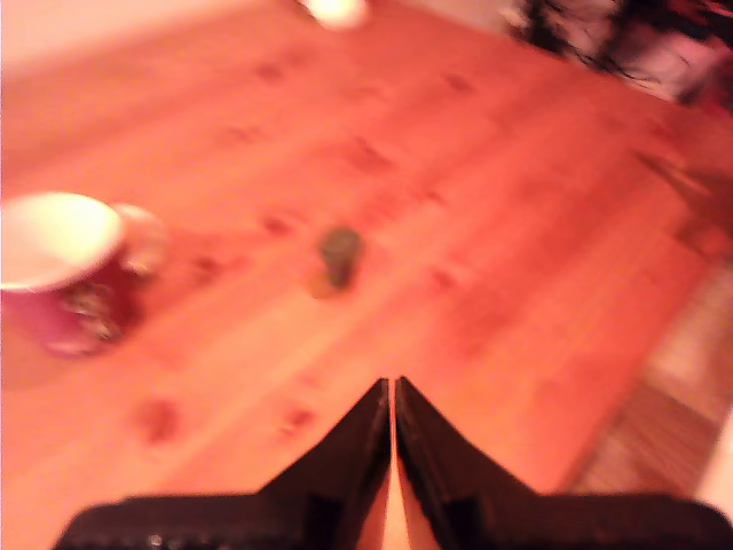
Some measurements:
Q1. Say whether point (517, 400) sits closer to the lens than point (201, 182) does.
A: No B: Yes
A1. B

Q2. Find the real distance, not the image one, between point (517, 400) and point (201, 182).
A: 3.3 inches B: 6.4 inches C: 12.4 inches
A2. C

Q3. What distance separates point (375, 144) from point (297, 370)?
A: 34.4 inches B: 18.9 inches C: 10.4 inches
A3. C

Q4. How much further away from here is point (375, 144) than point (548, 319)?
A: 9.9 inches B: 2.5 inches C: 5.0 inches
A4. C

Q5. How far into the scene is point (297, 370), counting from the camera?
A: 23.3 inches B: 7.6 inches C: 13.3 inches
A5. C

